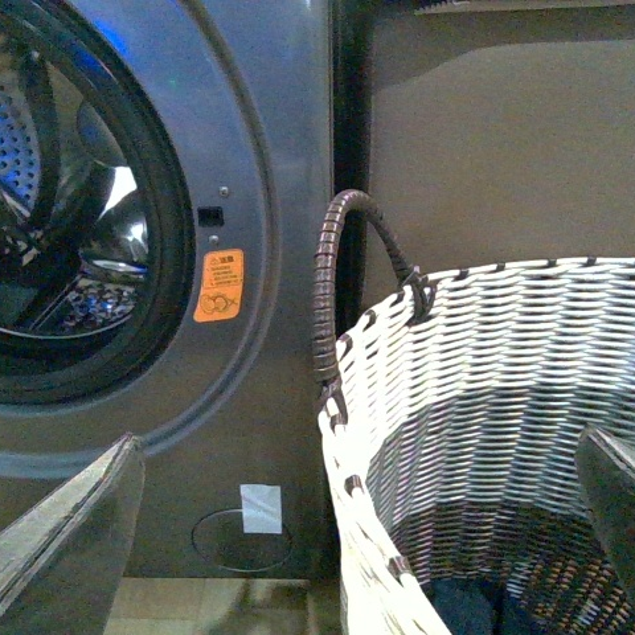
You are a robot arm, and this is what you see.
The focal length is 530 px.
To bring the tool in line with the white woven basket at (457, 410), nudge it right.
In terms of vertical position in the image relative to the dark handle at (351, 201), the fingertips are further down.
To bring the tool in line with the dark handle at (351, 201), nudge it right.
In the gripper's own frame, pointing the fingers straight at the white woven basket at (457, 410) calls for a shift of 0.123 metres right and 0.221 metres down.
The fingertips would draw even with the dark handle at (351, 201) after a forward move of 0.186 metres.
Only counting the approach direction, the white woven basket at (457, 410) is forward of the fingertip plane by 0.278 metres.
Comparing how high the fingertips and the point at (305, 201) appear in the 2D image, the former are lower.
